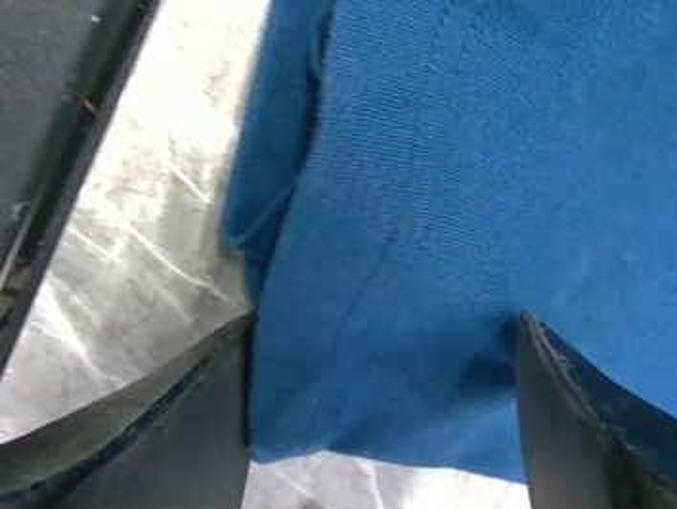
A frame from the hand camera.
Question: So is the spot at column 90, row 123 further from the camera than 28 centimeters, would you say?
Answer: No.

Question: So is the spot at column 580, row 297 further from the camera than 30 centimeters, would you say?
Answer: No.

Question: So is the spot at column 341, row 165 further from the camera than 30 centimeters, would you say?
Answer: No.

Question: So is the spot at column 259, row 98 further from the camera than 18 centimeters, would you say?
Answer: No.

